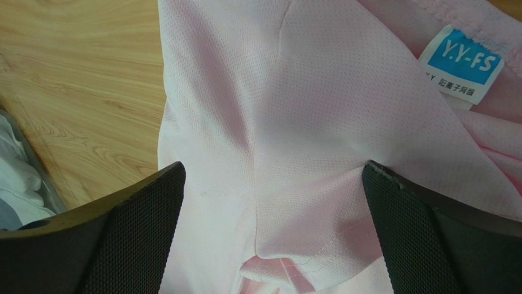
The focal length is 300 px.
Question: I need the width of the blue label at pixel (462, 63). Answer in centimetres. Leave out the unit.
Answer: 2.6

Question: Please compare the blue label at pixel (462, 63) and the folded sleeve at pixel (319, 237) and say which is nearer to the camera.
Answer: blue label

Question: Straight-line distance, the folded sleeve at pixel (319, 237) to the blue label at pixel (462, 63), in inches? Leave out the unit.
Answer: 4.2

